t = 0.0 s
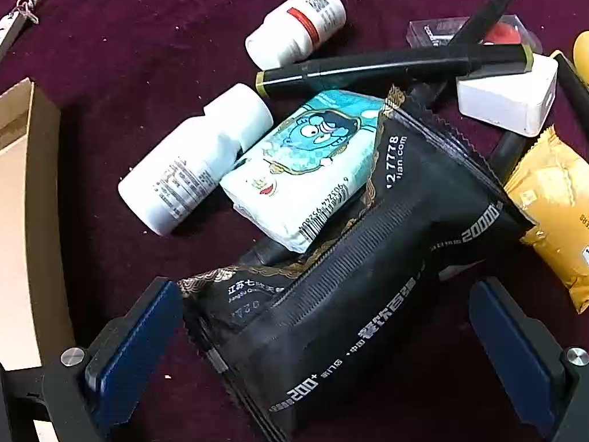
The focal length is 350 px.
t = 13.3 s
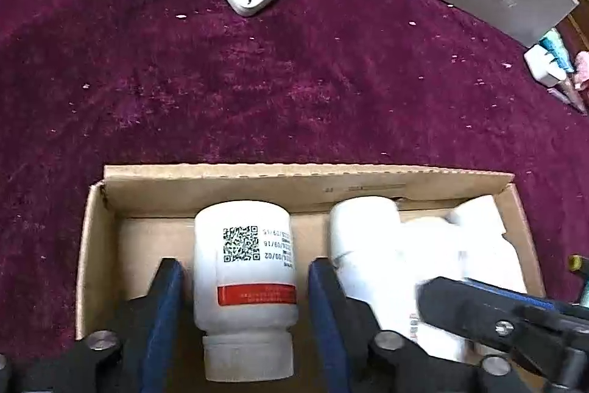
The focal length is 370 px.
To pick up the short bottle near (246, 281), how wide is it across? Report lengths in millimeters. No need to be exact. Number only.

31

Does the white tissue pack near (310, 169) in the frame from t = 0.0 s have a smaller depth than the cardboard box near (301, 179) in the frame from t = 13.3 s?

nope

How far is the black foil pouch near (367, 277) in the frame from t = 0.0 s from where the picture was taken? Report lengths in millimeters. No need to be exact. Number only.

108

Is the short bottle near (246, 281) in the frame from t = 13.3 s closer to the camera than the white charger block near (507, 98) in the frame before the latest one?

yep

